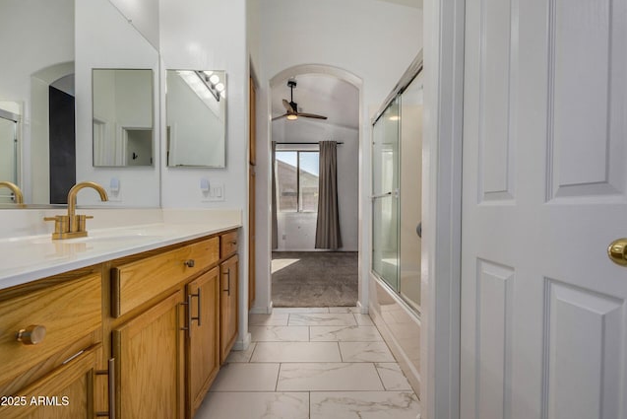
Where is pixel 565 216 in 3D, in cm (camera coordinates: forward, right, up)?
(63, 55, -2)

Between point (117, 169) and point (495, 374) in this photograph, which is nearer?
point (495, 374)

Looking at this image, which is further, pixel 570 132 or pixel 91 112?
pixel 91 112

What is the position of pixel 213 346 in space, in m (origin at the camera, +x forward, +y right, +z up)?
(1.39, -0.48, -0.66)

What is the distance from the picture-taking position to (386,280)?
2225 mm

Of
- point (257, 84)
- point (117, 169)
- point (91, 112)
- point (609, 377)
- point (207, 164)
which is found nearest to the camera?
point (609, 377)

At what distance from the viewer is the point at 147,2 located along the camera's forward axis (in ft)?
6.01

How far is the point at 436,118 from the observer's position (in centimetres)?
106

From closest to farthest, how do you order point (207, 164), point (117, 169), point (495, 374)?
1. point (495, 374)
2. point (117, 169)
3. point (207, 164)

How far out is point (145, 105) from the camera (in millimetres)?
1854

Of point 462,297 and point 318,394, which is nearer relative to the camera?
point 462,297

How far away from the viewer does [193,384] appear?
1132 millimetres

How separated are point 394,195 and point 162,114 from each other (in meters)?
1.69

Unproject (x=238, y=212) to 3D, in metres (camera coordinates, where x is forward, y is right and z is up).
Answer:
(1.94, -0.50, -0.02)

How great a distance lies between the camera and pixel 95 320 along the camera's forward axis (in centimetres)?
63

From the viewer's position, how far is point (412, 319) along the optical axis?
5.01 ft

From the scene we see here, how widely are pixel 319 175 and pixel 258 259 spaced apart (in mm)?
3980

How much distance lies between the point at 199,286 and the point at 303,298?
193cm

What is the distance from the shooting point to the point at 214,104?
1.96 m

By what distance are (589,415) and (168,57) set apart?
2.51 meters

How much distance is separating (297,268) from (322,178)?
8.02 feet

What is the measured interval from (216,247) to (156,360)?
65cm

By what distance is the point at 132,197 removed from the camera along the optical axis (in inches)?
68.5
